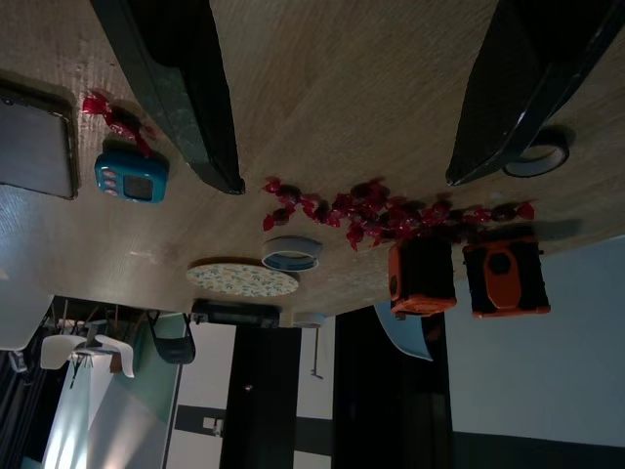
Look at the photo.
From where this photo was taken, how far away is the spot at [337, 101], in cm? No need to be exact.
26 cm.
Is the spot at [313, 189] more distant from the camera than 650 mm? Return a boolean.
False
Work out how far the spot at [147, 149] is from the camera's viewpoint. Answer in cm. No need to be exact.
31 cm.
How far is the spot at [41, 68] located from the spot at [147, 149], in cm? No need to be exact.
8 cm.
